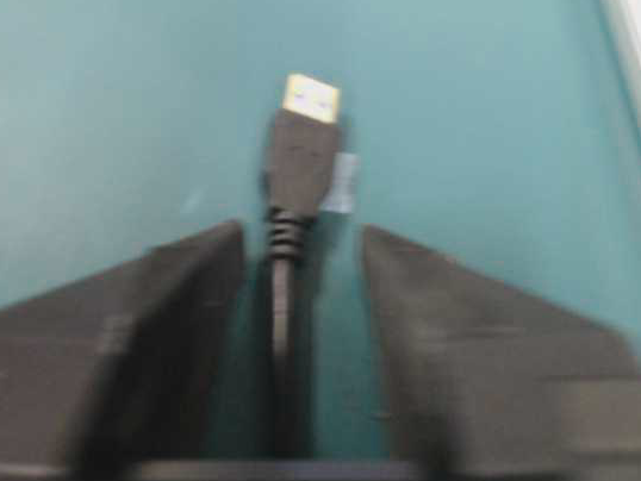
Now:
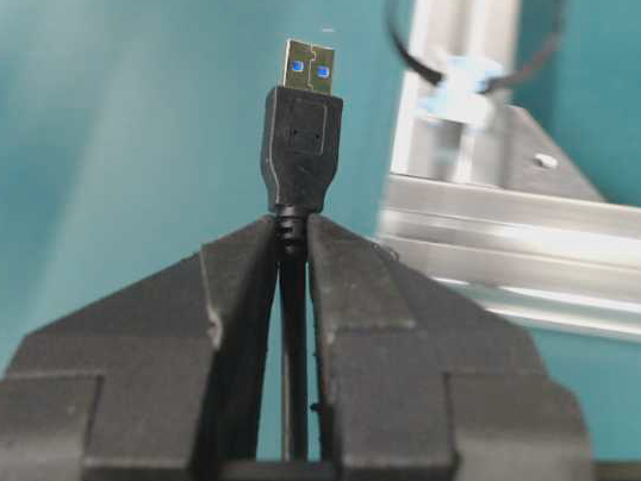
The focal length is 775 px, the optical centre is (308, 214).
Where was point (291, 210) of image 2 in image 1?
moved
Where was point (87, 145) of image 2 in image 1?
out of view
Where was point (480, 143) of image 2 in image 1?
out of view
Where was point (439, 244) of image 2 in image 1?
out of view
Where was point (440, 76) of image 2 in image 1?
out of view
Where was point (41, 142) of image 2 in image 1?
out of view
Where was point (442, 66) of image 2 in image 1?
out of view
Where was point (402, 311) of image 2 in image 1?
on the gripper
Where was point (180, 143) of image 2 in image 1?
out of view
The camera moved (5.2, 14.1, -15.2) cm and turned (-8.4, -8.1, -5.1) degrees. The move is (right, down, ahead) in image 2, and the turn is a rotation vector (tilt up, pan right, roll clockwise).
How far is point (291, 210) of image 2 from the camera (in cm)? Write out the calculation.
In image 1: it moved, so can't triangulate
Estimated depth ≈ 16.1 cm
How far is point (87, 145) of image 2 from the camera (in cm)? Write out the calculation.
In image 1: out of view, so can't triangulate
Estimated depth ≈ 24.9 cm
